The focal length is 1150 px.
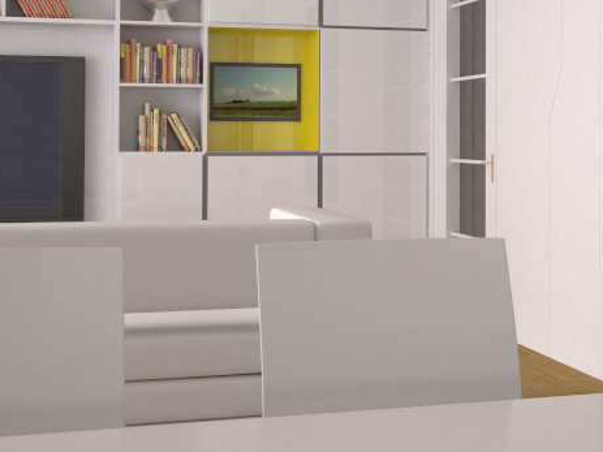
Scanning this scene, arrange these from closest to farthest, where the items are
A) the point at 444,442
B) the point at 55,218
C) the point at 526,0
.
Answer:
the point at 444,442 < the point at 526,0 < the point at 55,218

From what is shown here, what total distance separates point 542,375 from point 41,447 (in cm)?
416

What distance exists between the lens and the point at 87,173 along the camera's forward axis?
752 centimetres

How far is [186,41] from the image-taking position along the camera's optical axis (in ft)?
24.9

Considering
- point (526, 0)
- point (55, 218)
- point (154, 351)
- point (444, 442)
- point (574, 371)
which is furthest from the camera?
point (55, 218)

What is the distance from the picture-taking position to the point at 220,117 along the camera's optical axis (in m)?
7.66

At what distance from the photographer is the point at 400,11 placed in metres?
7.56

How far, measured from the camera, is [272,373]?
2.03m

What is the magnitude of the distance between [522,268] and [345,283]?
13.7ft

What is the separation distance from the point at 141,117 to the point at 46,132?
0.60 meters

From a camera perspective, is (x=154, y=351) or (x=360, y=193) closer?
(x=154, y=351)

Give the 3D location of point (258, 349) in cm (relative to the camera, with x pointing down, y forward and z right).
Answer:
(38, 363, -13)

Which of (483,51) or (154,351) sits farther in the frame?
(483,51)

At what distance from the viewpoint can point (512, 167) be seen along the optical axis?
6.26 meters

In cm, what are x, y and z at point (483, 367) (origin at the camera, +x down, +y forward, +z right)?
(26, 212, 33)

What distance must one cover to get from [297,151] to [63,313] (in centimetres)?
555

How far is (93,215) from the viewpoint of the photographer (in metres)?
7.55

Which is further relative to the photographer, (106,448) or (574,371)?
(574,371)

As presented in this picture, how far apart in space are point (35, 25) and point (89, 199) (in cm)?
115

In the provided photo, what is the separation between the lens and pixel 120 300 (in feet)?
6.57

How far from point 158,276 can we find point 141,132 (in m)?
3.90

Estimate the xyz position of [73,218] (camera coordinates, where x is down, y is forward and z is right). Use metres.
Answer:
(-0.06, 7.46, -1.42)

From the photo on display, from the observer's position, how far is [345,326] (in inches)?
82.5
